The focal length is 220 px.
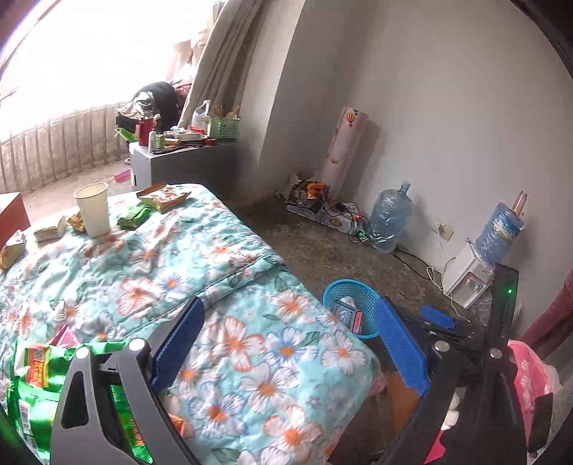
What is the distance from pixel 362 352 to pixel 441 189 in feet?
4.773

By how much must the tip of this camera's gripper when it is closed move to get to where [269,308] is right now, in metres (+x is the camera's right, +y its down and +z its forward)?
(-0.024, 0.061, 0.173)

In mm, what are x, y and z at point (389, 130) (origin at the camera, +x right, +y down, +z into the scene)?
(729, -782, 1294)

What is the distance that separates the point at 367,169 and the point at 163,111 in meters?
1.509

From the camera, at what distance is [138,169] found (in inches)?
36.72

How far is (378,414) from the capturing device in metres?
0.567

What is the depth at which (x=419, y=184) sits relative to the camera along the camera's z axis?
4.330 ft

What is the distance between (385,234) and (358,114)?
2.693 ft

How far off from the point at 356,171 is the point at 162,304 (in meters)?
1.609

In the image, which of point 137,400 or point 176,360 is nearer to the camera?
point 137,400

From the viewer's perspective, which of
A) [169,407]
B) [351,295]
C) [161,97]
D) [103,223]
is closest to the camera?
[169,407]

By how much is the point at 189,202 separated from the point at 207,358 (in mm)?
335

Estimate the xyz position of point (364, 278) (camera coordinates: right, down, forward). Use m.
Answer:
(0.434, 0.209, 1.169)

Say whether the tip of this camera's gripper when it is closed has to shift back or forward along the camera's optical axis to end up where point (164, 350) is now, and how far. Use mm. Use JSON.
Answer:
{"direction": "back", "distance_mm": 63}

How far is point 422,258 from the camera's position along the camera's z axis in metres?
1.487

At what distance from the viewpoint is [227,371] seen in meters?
0.218

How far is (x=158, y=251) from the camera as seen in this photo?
311 millimetres

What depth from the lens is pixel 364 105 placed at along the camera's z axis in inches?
51.83

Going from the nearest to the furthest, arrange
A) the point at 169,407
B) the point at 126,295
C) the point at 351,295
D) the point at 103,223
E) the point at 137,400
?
the point at 137,400 < the point at 169,407 < the point at 126,295 < the point at 103,223 < the point at 351,295

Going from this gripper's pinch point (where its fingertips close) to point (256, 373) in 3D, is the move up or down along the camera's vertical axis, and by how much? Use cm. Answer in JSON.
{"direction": "down", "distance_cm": 12.2}

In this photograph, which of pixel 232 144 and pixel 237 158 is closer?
pixel 232 144

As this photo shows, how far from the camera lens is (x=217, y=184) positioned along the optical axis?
1274mm

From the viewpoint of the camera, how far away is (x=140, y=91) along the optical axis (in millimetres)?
1037

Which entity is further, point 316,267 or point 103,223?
point 316,267

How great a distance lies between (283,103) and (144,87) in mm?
1055

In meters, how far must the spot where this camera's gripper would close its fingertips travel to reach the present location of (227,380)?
0.164

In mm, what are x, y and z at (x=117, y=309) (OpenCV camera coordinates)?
(-224, 91, 216)
